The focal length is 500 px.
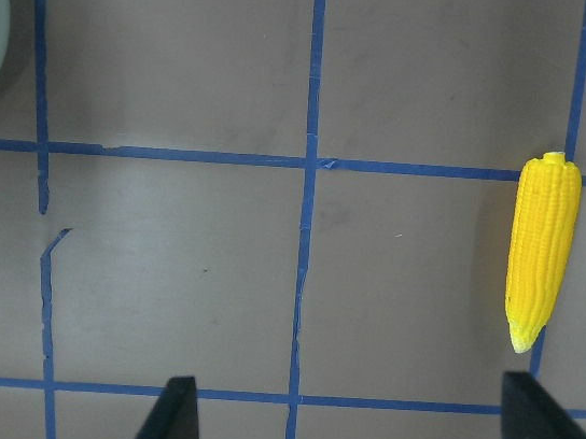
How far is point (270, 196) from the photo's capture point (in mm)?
465

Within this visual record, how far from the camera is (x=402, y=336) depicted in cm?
49.2

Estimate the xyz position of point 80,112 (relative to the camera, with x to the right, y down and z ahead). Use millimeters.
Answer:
(-191, -96, 452)

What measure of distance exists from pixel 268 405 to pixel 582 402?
319 mm

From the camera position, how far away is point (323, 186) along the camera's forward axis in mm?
462

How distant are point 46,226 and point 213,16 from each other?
9.76 inches

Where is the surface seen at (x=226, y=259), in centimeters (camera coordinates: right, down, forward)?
(-6.3, 3.8, 47.9)

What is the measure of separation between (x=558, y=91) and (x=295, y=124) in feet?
0.780

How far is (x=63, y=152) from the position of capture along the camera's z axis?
0.460 m

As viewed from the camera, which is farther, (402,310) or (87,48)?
(402,310)

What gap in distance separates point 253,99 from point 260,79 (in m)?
0.019

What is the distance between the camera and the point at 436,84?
0.439 metres

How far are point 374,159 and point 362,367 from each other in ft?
0.680

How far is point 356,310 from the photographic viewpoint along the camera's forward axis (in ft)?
1.598

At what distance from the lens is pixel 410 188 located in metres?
0.460

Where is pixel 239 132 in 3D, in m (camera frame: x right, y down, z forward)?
(-0.048, -0.079, 0.453)

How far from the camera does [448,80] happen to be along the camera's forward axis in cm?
43.8

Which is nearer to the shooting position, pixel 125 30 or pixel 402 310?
pixel 125 30

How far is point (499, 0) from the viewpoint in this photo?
423 millimetres

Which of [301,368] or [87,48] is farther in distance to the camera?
[301,368]

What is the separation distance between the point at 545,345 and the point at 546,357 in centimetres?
1.3
